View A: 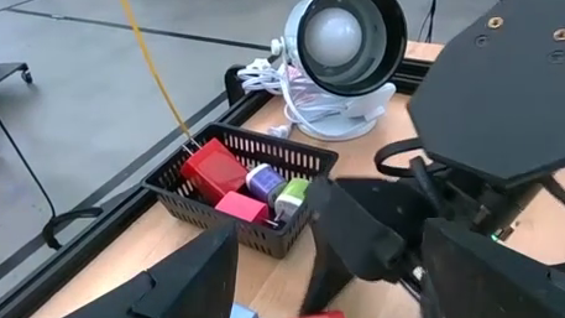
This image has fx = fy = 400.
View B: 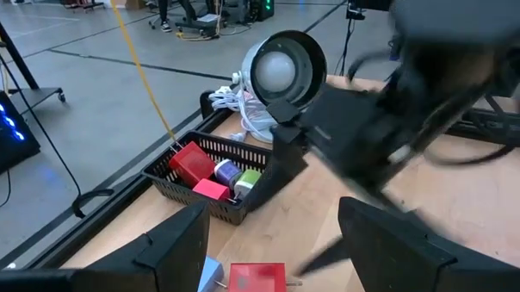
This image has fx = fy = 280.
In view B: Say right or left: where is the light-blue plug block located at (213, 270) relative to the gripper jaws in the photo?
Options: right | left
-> left
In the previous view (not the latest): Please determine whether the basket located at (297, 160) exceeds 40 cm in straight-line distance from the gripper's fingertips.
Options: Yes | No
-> No
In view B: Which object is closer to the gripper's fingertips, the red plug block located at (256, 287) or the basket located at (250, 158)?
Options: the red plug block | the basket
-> the red plug block
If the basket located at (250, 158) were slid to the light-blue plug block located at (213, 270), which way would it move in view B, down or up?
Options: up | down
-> down
